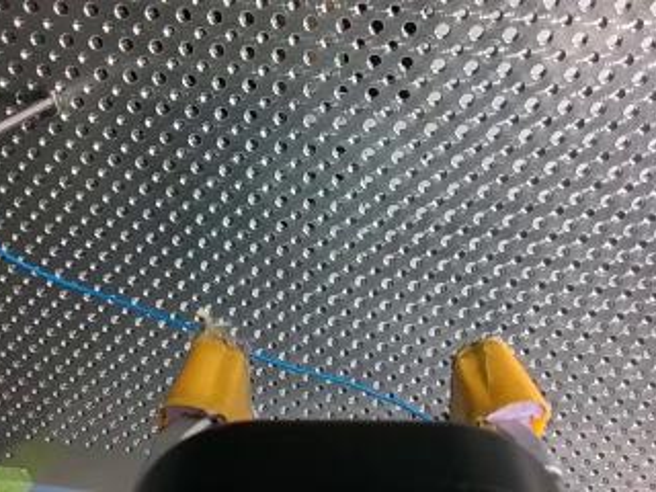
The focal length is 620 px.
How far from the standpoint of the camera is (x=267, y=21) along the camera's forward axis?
1.251 ft

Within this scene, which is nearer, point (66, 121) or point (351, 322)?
point (66, 121)

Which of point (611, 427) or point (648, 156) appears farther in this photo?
point (611, 427)

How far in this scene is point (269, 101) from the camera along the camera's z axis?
1.335 feet

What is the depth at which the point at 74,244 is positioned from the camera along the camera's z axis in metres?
0.476

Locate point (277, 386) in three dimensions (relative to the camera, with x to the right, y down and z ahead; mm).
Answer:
(-42, 116, 509)

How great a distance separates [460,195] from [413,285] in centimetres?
7.9

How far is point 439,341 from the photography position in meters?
0.466

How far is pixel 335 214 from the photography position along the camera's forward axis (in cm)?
43.2

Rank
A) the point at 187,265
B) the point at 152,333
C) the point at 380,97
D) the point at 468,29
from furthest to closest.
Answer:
the point at 152,333 → the point at 187,265 → the point at 380,97 → the point at 468,29

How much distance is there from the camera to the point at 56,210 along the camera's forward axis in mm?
464

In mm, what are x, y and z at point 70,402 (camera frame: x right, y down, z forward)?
(-229, 140, 554)

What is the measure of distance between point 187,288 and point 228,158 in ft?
0.375

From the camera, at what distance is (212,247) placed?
45.9 centimetres

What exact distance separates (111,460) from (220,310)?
0.697ft

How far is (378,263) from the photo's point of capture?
0.445m

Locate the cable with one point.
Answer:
(39, 273)

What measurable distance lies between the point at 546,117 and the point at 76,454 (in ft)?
1.646
